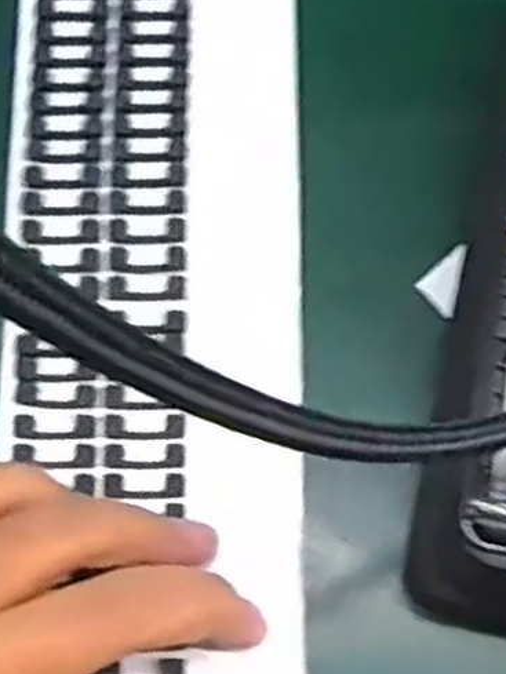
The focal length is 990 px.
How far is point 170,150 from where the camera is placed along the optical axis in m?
0.251

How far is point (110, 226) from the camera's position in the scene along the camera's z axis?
0.809 ft

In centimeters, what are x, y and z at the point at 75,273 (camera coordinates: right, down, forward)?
(-4.3, -1.5, 24.3)

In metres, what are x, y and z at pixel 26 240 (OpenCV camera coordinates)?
(-0.055, -0.023, 0.247)

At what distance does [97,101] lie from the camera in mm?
260

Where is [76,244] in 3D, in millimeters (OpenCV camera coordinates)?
(-43, -22, 246)

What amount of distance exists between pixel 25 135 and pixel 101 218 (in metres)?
0.031

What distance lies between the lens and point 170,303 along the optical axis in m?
0.242

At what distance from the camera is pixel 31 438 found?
0.758ft

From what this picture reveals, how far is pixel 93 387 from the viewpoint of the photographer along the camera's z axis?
23.4 cm

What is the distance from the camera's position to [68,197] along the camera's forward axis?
250 mm

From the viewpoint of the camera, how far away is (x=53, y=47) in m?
0.267

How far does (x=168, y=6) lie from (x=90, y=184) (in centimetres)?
5.5

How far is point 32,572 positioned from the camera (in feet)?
0.608
